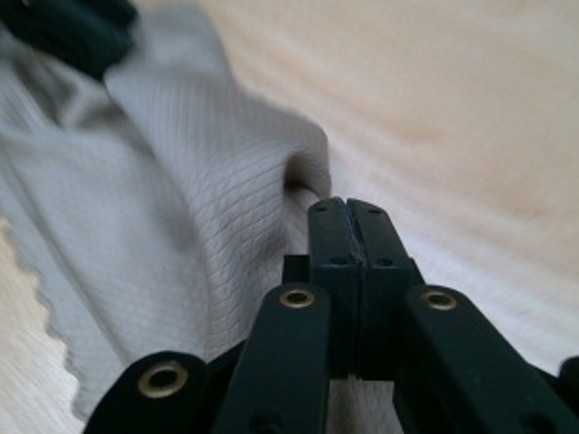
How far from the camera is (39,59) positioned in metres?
0.185

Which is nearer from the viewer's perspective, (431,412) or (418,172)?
(431,412)

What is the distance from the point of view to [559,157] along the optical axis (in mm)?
163

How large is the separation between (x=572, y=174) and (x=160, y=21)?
0.628 feet

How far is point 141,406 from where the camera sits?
5.4cm

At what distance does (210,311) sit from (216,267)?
12 millimetres

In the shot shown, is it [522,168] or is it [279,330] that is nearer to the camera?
[279,330]

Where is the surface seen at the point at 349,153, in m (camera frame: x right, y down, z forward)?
(0.025, -0.026, 0.168)

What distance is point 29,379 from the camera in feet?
0.435

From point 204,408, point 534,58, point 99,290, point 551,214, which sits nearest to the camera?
point 204,408

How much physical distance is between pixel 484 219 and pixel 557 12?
0.134 metres

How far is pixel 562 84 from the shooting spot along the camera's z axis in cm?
18.1

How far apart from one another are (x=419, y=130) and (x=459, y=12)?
0.269 feet

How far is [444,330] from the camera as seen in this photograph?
6.3 centimetres

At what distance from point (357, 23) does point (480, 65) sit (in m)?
0.063

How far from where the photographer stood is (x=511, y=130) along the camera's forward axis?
170 mm

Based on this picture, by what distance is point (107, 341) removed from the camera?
0.127 meters

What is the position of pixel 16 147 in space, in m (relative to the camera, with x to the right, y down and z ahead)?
(-0.108, -0.027, 0.168)

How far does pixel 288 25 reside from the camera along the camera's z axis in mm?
205

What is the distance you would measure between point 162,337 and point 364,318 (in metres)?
0.065

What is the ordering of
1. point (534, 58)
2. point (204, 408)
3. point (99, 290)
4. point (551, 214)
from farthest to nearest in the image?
point (534, 58) > point (551, 214) > point (99, 290) > point (204, 408)

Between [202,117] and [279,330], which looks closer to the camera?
[279,330]

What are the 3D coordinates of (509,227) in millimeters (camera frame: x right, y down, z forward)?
(82, 4, 150)
